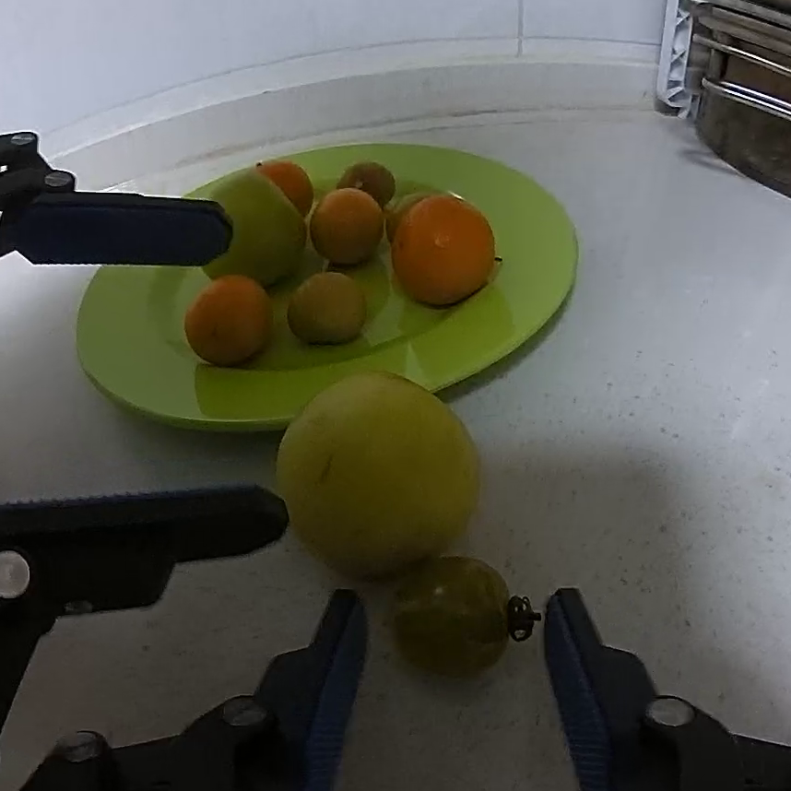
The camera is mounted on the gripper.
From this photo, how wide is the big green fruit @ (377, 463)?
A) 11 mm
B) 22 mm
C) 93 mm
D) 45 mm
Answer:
D
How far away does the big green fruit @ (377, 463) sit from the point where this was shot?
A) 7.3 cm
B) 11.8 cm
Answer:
B
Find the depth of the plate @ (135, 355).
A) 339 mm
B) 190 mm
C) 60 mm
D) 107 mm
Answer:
B
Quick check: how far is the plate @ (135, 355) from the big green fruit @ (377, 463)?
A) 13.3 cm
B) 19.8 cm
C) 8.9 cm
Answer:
A
